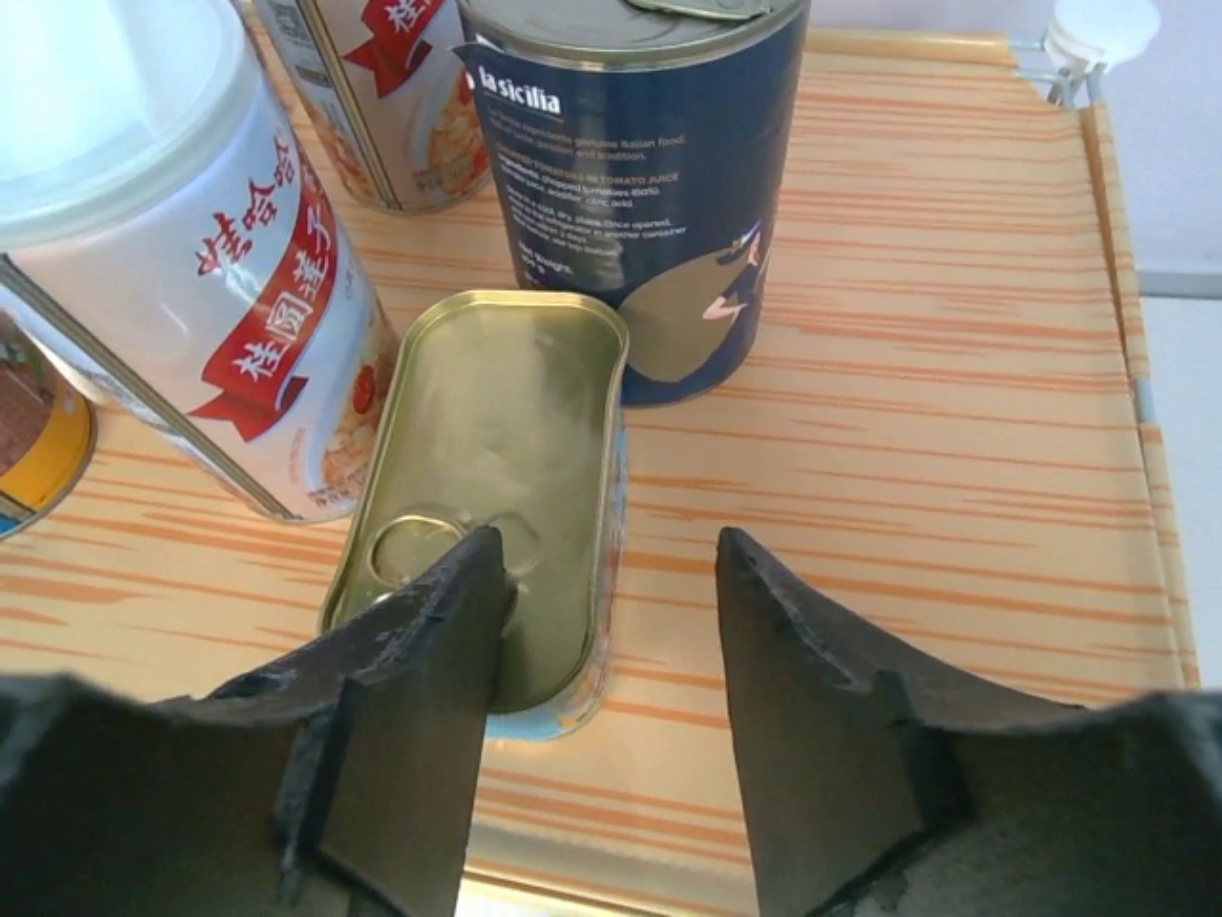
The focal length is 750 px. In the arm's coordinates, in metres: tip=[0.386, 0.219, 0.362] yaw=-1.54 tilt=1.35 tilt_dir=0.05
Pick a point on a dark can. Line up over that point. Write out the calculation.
Dark can: at (634, 119)
Going straight down, the gripper lands at: (608, 547)
Offset right in the image ≈ 0.009 m
Offset up in the image ≈ 0.068 m
Image right, in the arm's axes = (cos(yaw), sin(yaw)) = (cos(-1.54), sin(-1.54)) = (0.031, -1.000)
Image up, in the arm's axes = (-sin(yaw), cos(yaw)) = (1.000, 0.031)
Move = offset right × image right + offset up × image up = 0.009 × (0.031, -1.000) + 0.068 × (1.000, 0.031) = (0.068, -0.007) m
New position = tip + move = (0.386, 0.219) + (0.068, -0.007) = (0.454, 0.212) m
Distance to move = √(0.068² + (-0.007)²) = 0.068 m
Lined up already (within 0.02 m)? 0.068 ≥ 0.02, so no
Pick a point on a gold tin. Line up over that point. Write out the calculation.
Gold tin: at (503, 428)
Going straight down, the gripper lands at: (608, 547)
Offset right in the image ≈ -0.023 m
Offset up in the image ≈ 0.029 m
Image right, in the arm's axes = (cos(yaw), sin(yaw)) = (cos(-1.54), sin(-1.54)) = (0.031, -1.000)
Image up, in the arm's axes = (-sin(yaw), cos(yaw)) = (1.000, 0.031)
Move = offset right × image right + offset up × image up = -0.023 × (0.031, -1.000) + 0.029 × (1.000, 0.031) = (0.028, 0.024) m
New position = tip + move = (0.386, 0.219) + (0.028, 0.024) = (0.414, 0.243) m
Distance to move = √(0.028² + 0.024²) = 0.037 m
Lined up already (within 0.02 m)? 0.037 ≥ 0.02, so no
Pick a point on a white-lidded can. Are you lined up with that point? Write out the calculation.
White-lidded can: at (176, 243)
Going straight down, the gripper lands at: (608, 547)
Offset right in the image ≈ -0.068 m
Offset up in the image ≈ 0.037 m
Image right, in the arm's axes = (cos(yaw), sin(yaw)) = (cos(-1.54), sin(-1.54)) = (0.031, -1.000)
Image up, in the arm's axes = (-sin(yaw), cos(yaw)) = (1.000, 0.031)
Move = offset right × image right + offset up × image up = -0.068 × (0.031, -1.000) + 0.037 × (1.000, 0.031) = (0.035, 0.069) m
New position = tip + move = (0.386, 0.219) + (0.035, 0.069) = (0.421, 0.288) m
Distance to move = √(0.035² + 0.069²) = 0.077 m
Lined up (within 0.02 m)? 0.077 ≥ 0.02, so no
